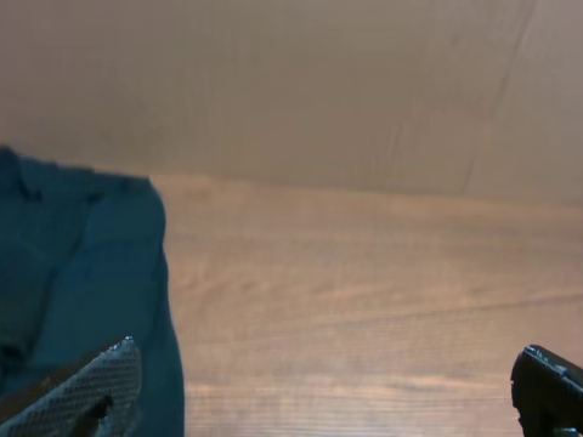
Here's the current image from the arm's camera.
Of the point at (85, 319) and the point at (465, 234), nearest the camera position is the point at (85, 319).
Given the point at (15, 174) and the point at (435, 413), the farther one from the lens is the point at (15, 174).
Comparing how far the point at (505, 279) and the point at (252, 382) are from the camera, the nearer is the point at (252, 382).
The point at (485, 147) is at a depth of 62.7 cm.
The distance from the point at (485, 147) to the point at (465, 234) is 16.9 cm.
